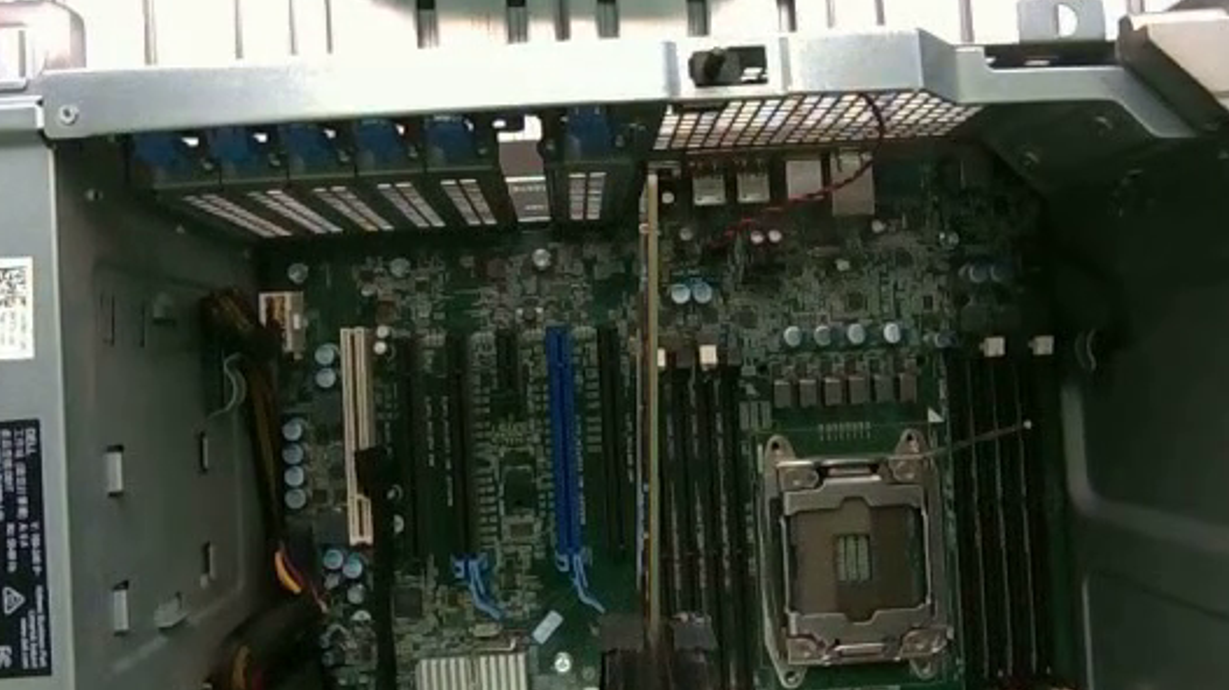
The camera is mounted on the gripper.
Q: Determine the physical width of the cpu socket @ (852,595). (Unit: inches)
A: 2.8 in wide.
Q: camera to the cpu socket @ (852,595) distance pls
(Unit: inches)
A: Depth: 14.8 in.
